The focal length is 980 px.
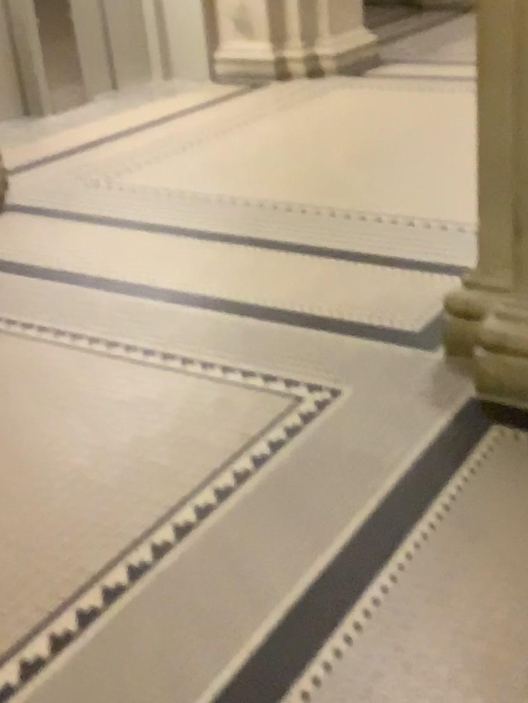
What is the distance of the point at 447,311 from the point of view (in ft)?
9.54

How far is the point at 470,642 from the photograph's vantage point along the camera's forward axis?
191 centimetres

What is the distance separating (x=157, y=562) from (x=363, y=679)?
1.90ft

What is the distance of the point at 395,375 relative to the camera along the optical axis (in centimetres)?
293

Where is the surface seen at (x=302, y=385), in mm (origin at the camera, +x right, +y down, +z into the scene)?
(115, 100, 2930)

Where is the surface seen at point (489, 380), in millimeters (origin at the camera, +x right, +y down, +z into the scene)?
(630, 82, 2714)

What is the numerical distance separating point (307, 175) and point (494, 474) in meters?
2.74

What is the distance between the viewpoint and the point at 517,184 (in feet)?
8.44

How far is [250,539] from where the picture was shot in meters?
2.28

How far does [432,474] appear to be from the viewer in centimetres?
244

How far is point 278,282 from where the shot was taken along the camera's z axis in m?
3.65

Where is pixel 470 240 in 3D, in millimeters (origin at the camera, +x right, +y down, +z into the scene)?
(823, -441, 3827)

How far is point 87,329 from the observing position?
3435 mm

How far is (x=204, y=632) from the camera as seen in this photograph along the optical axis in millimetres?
2013
